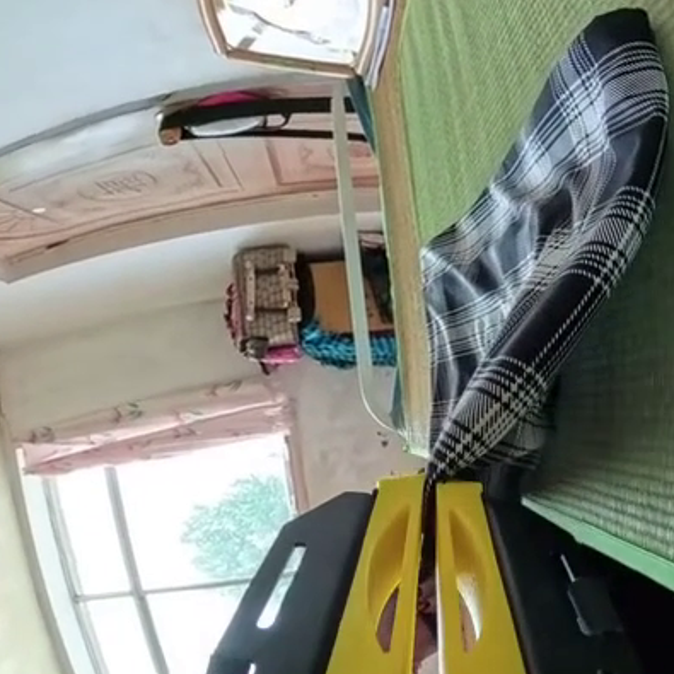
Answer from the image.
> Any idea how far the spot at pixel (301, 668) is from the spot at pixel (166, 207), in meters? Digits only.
2.142
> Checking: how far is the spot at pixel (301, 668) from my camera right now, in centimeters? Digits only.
6.1
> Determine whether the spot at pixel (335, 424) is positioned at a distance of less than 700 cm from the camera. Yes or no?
Yes
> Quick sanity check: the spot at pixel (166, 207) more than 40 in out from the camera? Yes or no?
Yes
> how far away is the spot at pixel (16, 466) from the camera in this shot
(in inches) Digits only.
118.4
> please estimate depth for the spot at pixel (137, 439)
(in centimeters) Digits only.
297.7
